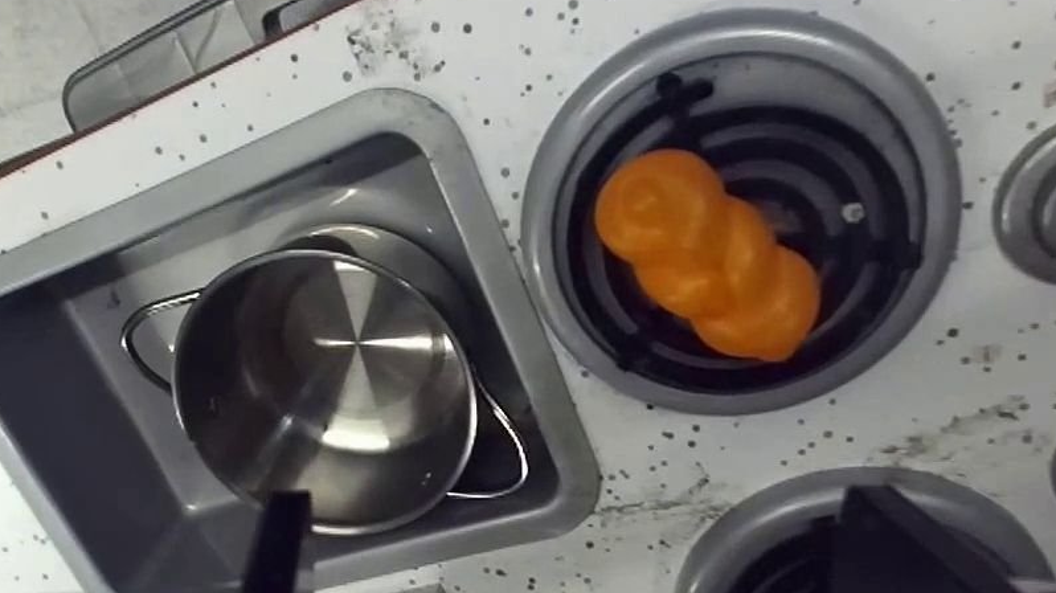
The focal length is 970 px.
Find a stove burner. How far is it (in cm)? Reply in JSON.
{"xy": [793, 158], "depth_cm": 28.9}
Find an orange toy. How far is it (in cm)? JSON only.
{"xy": [716, 273], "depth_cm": 28.4}
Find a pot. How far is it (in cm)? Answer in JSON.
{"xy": [328, 392], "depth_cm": 42.4}
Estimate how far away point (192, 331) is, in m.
0.392
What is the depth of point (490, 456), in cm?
39.3
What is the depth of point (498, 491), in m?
0.391
